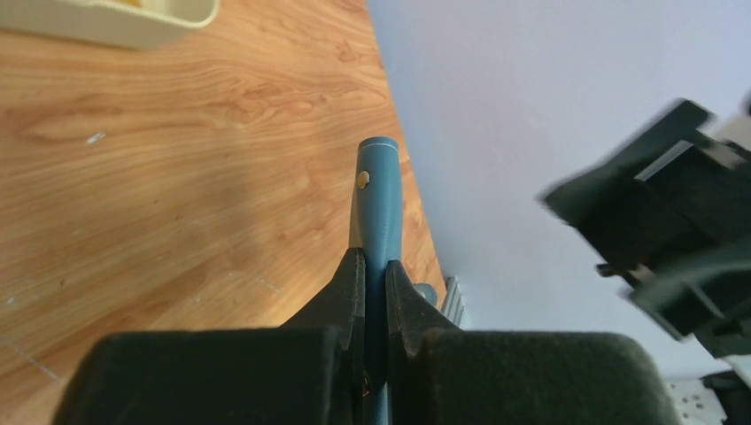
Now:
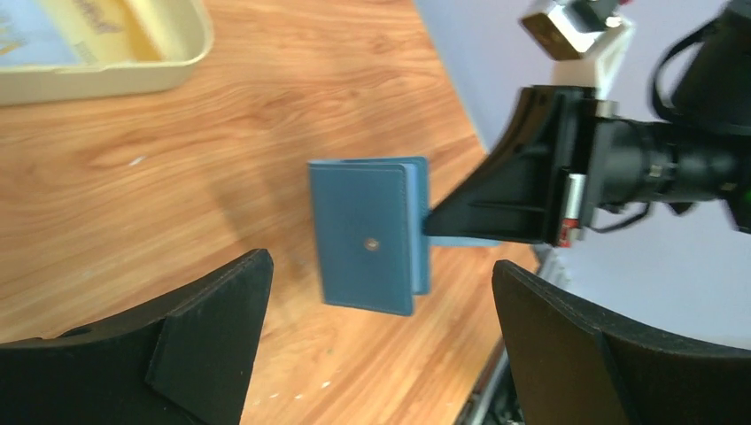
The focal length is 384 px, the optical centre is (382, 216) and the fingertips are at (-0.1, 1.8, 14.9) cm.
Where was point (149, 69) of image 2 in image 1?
[143, 19]
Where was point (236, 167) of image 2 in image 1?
[211, 165]
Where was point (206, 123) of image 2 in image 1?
[183, 103]
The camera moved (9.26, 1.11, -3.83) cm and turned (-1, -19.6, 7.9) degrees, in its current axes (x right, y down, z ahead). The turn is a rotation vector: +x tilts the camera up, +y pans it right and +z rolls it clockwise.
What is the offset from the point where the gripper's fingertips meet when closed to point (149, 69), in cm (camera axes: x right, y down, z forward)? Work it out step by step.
In image 1: (143, 19)
Lens distortion: small
With the camera's turn undone = (143, 19) rotated by (1, 19.6, -7.9) degrees = (276, 61)
Shift in x = 276 − 149 = 127 px
Pixels from centre = 276 − 382 = -106 px
Depth = (focal length × move right − pixels from centre × move ahead) ÷ shift = (384 × 9.26 − (-106) × (-3.83)) ÷ 127 = (3555.84 − 405.98) ÷ 127 = 3149.86 ÷ 127 = 24.8 cm
Right of the camera ≈ -15.3 cm
Down from the camera ≈ -9.6 cm
Offset = (right, down, depth) − fingertips = (-15.3, -9.6, 24.8) − (-0.1, 1.8, 14.9) = (-15.2, -11.4, 9.9) cm
Is that point where the fingertips would close? no
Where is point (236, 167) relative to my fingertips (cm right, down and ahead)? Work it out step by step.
In image 1: (211, 165)
Lens distortion: small
With the camera's turn undone = (211, 165) rotated by (1, 19.6, -7.9) degrees = (347, 176)
Shift in x = 347 − 236 = 111 px
Pixels from centre = 347 − 382 = -35 px
Depth = (focal length × move right − pixels from centre × move ahead) ÷ shift = (384 × 9.26 − (-35) × (-3.83)) ÷ 111 = (3555.84 − 134.05) ÷ 111 = 3421.79 ÷ 111 = 30.8 cm
Right of the camera = (x − centre x) × depth ÷ focal length = (236 − 382) × 30.8 ÷ 384 = -11.7 cm
Down from the camera = (y − centre y) × depth ÷ focal length = (167 − 216) × 30.8 ÷ 384 = -3.9 cm
Offset = (right, down, depth) − fingertips = (-11.7, -3.9, 30.8) − (-0.1, 1.8, 14.9) = (-11.6, -5.7, 15.9) cm
Is that point where the fingertips would close? no
